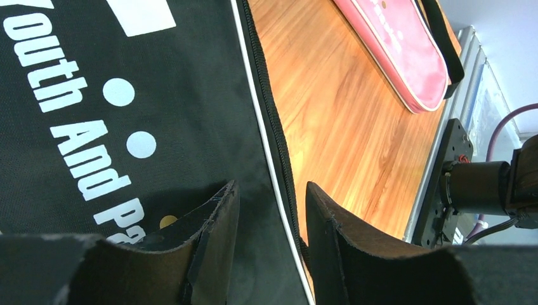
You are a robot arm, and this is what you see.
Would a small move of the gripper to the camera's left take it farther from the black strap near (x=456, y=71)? yes
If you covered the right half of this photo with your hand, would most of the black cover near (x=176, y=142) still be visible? yes
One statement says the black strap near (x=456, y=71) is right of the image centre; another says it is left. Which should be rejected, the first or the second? the second
